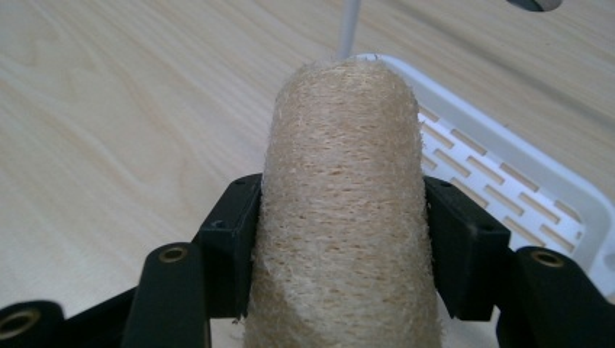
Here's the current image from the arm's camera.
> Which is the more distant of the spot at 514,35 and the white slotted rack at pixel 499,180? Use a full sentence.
Between the white slotted rack at pixel 499,180 and the spot at 514,35, the one that lies farther from the camera is the spot at 514,35.
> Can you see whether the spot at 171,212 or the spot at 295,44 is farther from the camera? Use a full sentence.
Comparing the spot at 171,212 with the spot at 295,44, the object at greater depth is the spot at 295,44.
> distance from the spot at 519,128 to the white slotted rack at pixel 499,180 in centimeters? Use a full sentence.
In the real scene, the spot at 519,128 and the white slotted rack at pixel 499,180 are separated by 4.1 centimetres, point to point.
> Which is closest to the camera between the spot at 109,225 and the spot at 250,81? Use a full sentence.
Of the spot at 109,225 and the spot at 250,81, the shallower in depth is the spot at 109,225.
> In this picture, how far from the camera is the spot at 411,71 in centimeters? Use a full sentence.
Seen from the camera, the spot at 411,71 lies at a depth of 17.8 centimetres.
